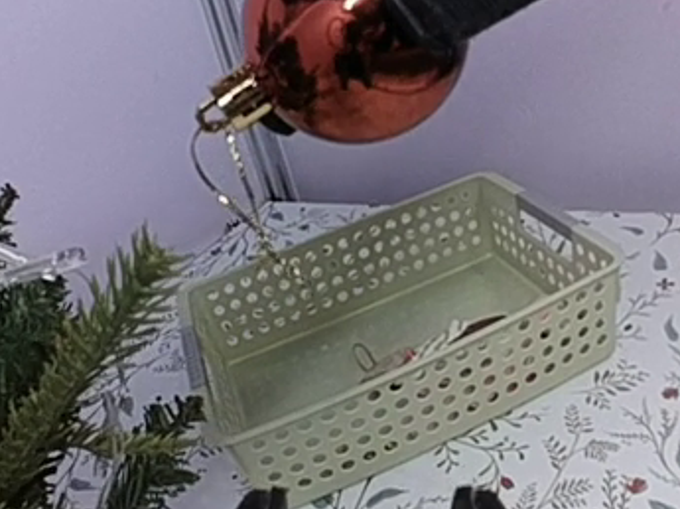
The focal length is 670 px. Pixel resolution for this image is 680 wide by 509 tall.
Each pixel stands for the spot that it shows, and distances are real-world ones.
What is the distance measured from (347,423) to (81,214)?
17.30 inches

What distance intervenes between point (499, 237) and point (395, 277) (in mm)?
101

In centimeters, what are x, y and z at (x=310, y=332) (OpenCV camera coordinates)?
(-2.6, 6.9, 59.3)

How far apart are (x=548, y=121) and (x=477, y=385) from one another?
14.66 inches

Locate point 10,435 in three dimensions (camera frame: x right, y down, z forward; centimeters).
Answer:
(-8.3, 4.7, 15.3)

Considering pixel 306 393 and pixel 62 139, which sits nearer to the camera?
pixel 306 393

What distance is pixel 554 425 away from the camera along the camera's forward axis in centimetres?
42.2

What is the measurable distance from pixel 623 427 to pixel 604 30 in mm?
392

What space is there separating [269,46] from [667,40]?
575mm

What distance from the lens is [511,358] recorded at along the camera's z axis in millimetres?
419

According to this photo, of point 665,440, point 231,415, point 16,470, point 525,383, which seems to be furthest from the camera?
point 231,415

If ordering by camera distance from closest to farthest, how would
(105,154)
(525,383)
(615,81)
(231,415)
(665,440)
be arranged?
1. (665,440)
2. (525,383)
3. (231,415)
4. (615,81)
5. (105,154)

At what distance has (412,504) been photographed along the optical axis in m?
0.402

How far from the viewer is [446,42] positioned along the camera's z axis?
0.107 m

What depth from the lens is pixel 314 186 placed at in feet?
3.019

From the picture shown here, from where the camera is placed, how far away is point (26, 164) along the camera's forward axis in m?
0.639

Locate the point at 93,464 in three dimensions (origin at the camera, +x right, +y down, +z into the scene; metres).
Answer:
(-0.199, 0.173, 0.507)

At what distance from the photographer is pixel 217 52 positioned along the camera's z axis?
83.9 cm

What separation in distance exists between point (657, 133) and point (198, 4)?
0.573 m

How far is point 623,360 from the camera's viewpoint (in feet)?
1.480

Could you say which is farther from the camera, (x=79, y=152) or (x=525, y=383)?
(x=79, y=152)

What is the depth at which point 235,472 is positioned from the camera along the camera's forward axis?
46.6 centimetres
